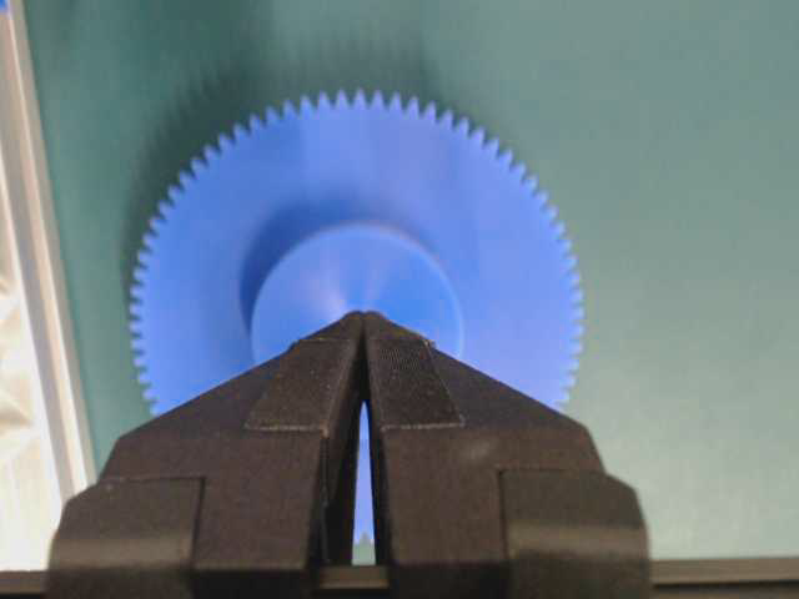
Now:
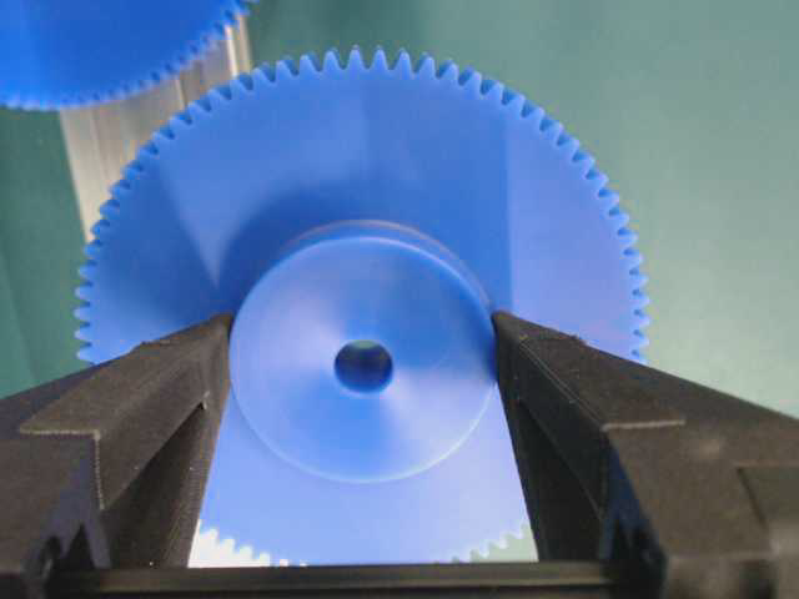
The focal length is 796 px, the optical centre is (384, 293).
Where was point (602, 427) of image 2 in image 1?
on the gripper
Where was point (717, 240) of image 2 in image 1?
[632, 326]
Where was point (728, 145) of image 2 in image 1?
[637, 208]
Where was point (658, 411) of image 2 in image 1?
on the gripper
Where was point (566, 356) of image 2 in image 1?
on the gripper
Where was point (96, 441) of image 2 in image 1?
on the gripper
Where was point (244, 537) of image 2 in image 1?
out of view
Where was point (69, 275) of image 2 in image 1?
out of view
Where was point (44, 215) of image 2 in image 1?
out of view
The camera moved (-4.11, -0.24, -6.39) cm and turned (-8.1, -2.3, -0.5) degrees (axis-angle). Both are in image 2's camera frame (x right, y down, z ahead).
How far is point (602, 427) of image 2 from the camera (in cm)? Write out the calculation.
In image 1: it moves with the camera, so can't triangulate
Depth: about 9.9 cm
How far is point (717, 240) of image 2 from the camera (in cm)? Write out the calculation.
In image 1: (632, 326)
Lens distortion: small
Corrected for the turn = (632, 326) rotated by (8.1, 2.3, 0.5) degrees = (669, 215)
Shift in x = 669 - 717 = -48 px
Pixels from centre = 669 - 384 = 285 px
Depth = (focal length * move right - pixels from centre * move ahead) / shift = (796 * (-4.11) - 285 * (-6.39)) / (-48) = (-3271.56 - (-1821.15)) / (-48) = -1450.41 / (-48) = 30.2 cm
